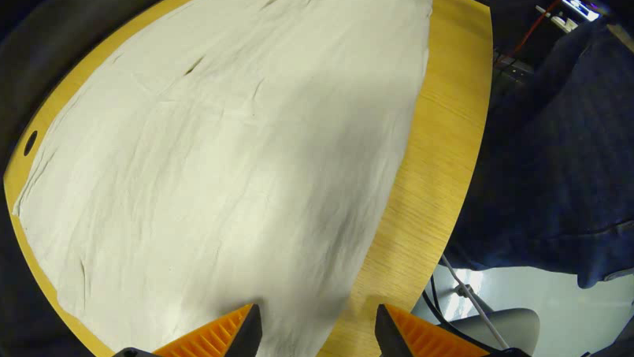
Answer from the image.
I need the actual distance from point x=439, y=238 to point x=433, y=87, not the on-screen one. Give it in millimetres.
157 mm
Point x=439, y=238 is how far from the camera (millimetres)?
169 mm
what depth is point x=222, y=328 at
Give it in millimetres.
106 mm
Can you tell if point x=433, y=87 is more than 500 mm away from the camera?
no
